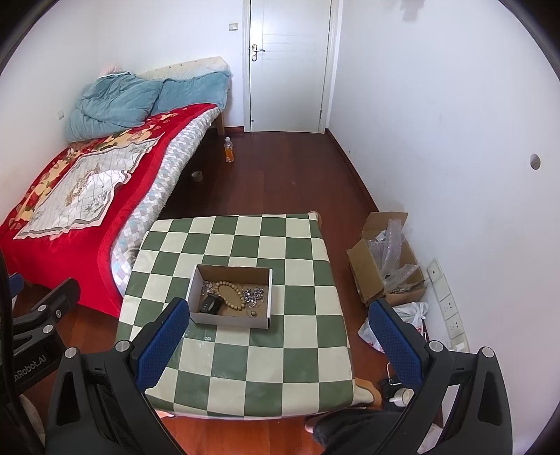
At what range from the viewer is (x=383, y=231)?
1002mm

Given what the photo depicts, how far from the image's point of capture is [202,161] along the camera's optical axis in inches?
69.95

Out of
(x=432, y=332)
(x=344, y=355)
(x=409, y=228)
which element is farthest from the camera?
(x=409, y=228)

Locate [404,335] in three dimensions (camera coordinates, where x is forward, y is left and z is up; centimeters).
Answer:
(7.3, -5.3, -4.1)

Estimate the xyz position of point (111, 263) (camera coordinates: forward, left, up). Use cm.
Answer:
(51.5, 51.4, -7.9)

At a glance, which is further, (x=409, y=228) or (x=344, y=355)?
(x=409, y=228)

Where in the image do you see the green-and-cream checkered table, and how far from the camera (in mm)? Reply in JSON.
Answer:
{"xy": [298, 350], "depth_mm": 421}

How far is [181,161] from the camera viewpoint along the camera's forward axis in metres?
0.990

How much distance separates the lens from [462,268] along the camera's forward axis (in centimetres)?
59.1

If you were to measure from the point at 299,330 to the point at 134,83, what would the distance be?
2411 millimetres

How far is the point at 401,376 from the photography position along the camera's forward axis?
0.067 metres

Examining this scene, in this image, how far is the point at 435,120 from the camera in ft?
2.119

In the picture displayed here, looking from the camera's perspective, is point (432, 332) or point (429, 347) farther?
point (432, 332)

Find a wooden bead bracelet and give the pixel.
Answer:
(229, 294)

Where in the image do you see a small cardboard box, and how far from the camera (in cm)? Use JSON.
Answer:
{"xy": [196, 284], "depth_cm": 47.4}

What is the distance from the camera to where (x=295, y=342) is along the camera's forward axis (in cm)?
43.3

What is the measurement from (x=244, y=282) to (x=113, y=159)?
3.765 feet

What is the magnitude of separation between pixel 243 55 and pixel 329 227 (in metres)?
1.894

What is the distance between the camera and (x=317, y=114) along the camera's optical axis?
2130 millimetres

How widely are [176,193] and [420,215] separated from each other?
1.578m
